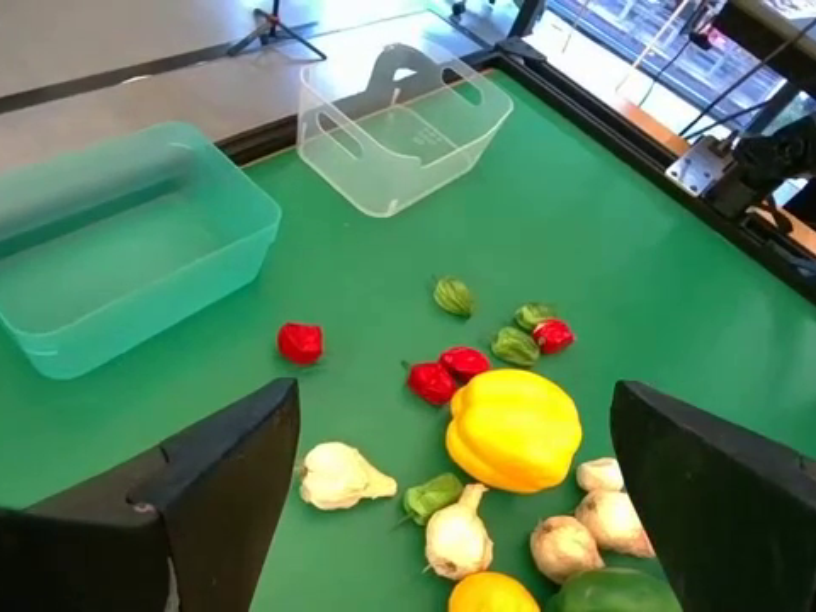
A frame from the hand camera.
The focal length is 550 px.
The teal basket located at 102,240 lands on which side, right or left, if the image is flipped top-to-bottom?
left
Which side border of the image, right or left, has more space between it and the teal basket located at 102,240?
right
